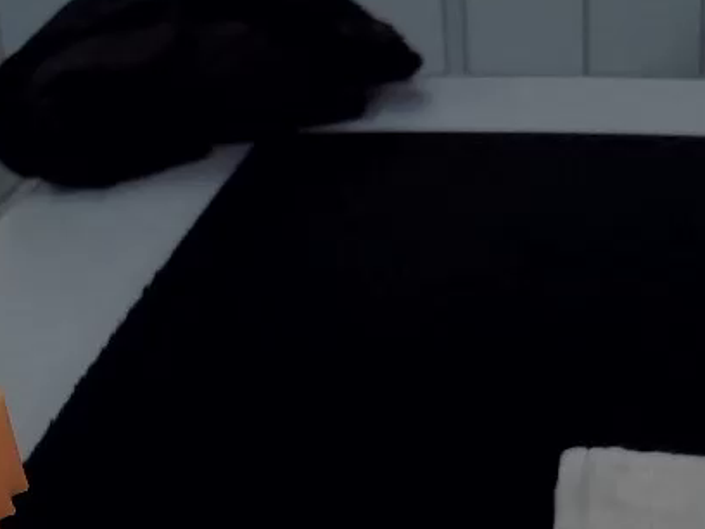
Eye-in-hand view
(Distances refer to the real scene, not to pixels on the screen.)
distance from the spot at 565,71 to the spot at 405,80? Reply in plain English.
The vector from the spot at 565,71 to the spot at 405,80 has a length of 8.3 feet.

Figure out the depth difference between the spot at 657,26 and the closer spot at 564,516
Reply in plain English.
Relative to the spot at 564,516, the spot at 657,26 is further back by 9.6 feet.

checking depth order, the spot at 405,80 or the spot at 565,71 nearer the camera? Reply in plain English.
Of the spot at 565,71 and the spot at 405,80, the one nearer the lens is the spot at 405,80.

